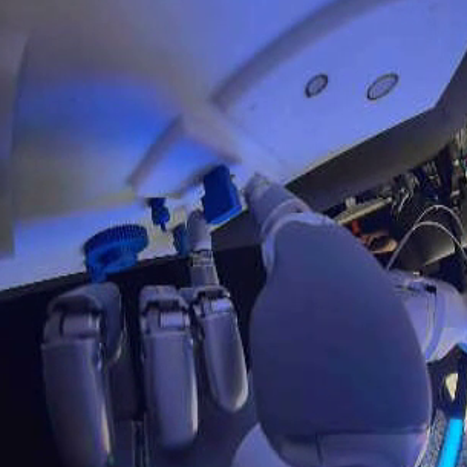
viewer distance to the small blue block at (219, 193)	12.6 centimetres.
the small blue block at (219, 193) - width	2.3 centimetres.
